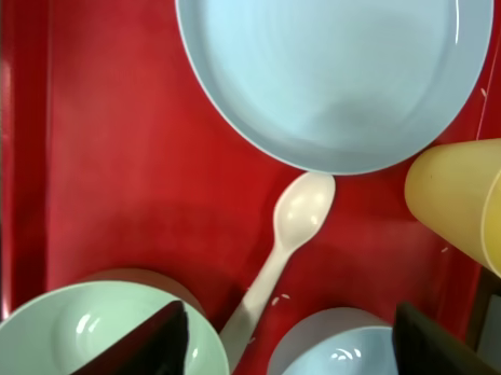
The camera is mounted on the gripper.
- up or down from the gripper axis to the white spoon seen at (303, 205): Down
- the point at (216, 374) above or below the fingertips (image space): Below
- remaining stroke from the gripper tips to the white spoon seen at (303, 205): 0.122 m
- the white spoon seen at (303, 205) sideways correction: Right: 0.007 m
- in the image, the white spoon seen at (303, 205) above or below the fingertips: Above
